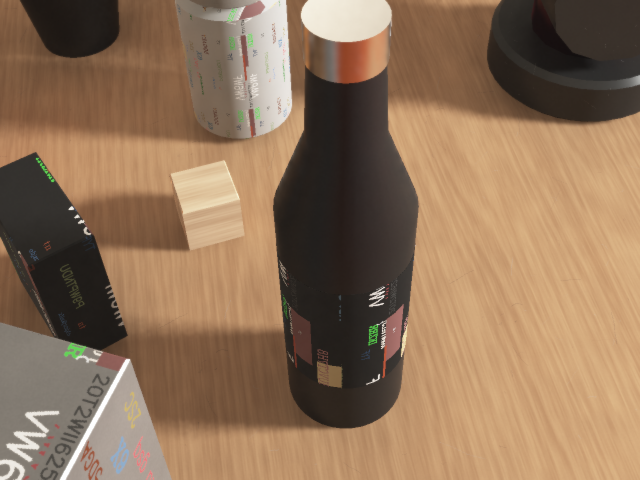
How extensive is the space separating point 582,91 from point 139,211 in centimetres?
29.3

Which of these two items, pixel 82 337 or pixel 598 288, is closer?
pixel 82 337

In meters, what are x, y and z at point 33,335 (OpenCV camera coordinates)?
(-0.088, 0.029, 0.271)

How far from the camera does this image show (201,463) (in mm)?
438

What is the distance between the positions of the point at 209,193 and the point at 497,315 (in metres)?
0.178

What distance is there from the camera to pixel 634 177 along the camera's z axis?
55.8 centimetres

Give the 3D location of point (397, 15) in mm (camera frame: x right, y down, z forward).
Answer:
(59, -171, 672)

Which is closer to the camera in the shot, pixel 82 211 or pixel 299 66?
pixel 82 211

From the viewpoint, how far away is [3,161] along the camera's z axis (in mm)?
578

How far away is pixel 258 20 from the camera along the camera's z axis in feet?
1.687

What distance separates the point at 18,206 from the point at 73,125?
179 millimetres

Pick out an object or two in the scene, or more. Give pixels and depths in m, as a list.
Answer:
- bottle (345,223): 0.335 m
- box (56,256): 0.415 m

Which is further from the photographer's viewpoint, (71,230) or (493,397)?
(493,397)

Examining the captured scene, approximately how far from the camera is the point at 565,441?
442mm

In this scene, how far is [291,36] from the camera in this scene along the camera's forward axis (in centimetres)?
65.8

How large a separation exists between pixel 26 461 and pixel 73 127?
0.390m

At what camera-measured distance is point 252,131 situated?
0.576 meters

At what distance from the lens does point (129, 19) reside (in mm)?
675
